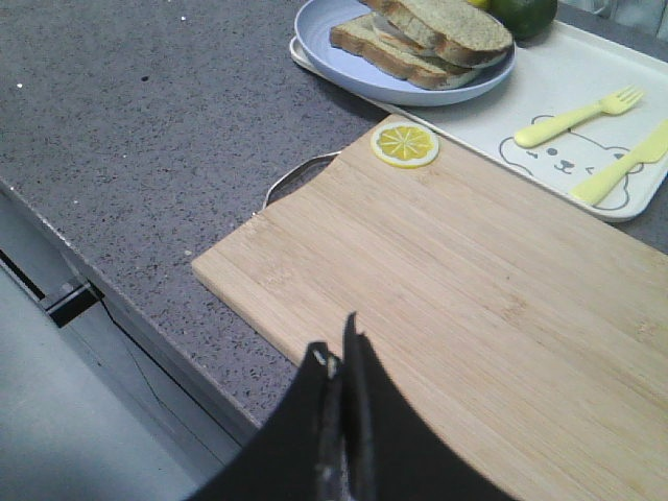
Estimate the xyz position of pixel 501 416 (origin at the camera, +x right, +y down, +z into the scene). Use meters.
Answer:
(0.097, 0.102, 0.295)

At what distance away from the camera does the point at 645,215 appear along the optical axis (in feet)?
1.389

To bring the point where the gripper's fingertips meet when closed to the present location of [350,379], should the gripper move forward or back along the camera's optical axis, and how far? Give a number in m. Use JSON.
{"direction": "back", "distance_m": 0.020}

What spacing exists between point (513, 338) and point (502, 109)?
0.265 m

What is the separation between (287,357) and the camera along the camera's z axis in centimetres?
32.9

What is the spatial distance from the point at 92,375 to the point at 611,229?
1189 mm

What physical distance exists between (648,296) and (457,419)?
0.167 m

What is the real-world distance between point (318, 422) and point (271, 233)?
0.300 meters

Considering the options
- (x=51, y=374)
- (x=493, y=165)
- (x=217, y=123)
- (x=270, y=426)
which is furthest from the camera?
(x=51, y=374)

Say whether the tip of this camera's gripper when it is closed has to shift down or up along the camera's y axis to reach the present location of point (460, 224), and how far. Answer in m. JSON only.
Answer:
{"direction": "up", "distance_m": 0.042}

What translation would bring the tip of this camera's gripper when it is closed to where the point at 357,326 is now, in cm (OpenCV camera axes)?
(1.4, 2.4, 21.4)

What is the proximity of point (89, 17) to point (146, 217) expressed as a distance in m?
0.332

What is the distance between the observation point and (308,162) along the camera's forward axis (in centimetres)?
44.5

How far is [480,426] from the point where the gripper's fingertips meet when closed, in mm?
207

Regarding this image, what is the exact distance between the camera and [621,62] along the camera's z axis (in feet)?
1.851

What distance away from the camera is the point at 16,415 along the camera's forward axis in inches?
45.57

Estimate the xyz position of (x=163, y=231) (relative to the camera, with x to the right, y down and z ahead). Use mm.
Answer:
(-129, -6, 397)

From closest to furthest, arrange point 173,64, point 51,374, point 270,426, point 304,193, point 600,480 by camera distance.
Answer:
point 270,426
point 600,480
point 304,193
point 173,64
point 51,374

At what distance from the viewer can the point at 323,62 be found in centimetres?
49.0

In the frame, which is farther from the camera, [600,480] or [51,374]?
[51,374]

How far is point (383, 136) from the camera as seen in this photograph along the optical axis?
44.6 centimetres

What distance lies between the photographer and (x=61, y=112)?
0.483 metres

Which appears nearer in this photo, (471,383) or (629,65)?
(471,383)

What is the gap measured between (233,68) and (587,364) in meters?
0.426

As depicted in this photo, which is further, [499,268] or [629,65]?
[629,65]

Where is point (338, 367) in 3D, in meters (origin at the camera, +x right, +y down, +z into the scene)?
(0.002, 0.026, 0.102)

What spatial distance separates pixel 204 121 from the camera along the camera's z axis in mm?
482
